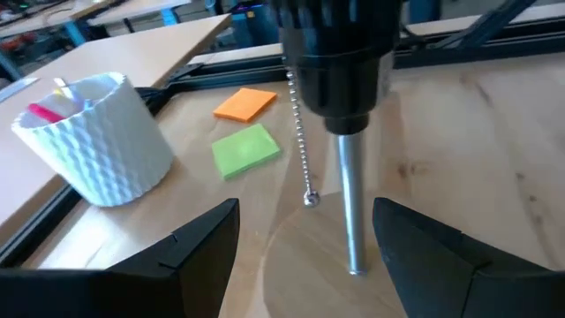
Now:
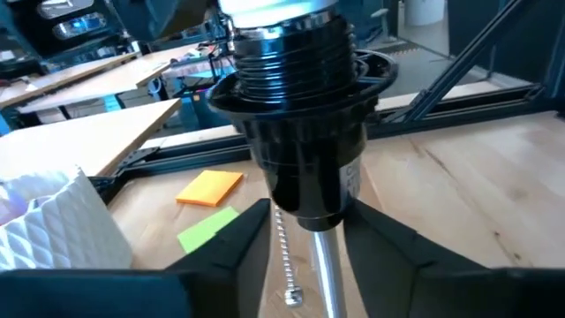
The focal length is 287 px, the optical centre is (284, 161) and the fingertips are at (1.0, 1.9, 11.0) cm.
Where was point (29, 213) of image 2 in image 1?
[85, 110]
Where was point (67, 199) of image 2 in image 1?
[114, 102]
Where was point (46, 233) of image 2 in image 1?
[89, 133]
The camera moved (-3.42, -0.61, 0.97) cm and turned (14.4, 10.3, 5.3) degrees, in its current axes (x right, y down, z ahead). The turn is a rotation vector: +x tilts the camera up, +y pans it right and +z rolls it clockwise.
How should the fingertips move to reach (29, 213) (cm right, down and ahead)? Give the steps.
Match in image 1: (85, 110)
Lens distortion: small
Without the rotation = (85, 110) rotated by (-14.4, -10.3, -5.3) degrees = (-3, 205)
Parallax in x = -3 − 29 = -32 px
Pixels from centre = -3 − 284 = -287 px
Depth = (focal length × move right − pixels from centre × move ahead) ÷ parallax = (287 × (-3.42) − (-287) × 0.97) ÷ (-32) = (-981.54 − (-278.39)) ÷ (-32) = -703.15 ÷ (-32) = 22.0 cm
Right of the camera ≈ -19.8 cm
Down from the camera ≈ 4.0 cm
Offset = (right, down, depth) − fingertips = (-19.8, 4.0, 22.0) − (1.0, 1.9, 11.0) = (-20.8, 2.1, 11.0) cm
Between the fingers? no
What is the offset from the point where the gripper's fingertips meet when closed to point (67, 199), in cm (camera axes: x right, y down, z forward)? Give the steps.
Match in image 1: (114, 102)
Lens distortion: small
Without the rotation = (114, 102) rotated by (-14.4, -10.3, -5.3) degrees = (36, 192)
Parallax in x = 36 − 67 = -31 px
Pixels from centre = 36 − 284 = -248 px
Depth = (focal length × move right − pixels from centre × move ahead) ÷ parallax = (287 × (-3.42) − (-248) × 0.97) ÷ (-31) = (-981.54 − (-240.56)) ÷ (-31) = -740.98 ÷ (-31) = 23.9 cm
Right of the camera ≈ -18.3 cm
Down from the camera ≈ 3.2 cm
Offset = (right, down, depth) − fingertips = (-18.3, 3.2, 23.9) − (1.0, 1.9, 11.0) = (-19.3, 1.3, 12.9) cm
Between the fingers? no
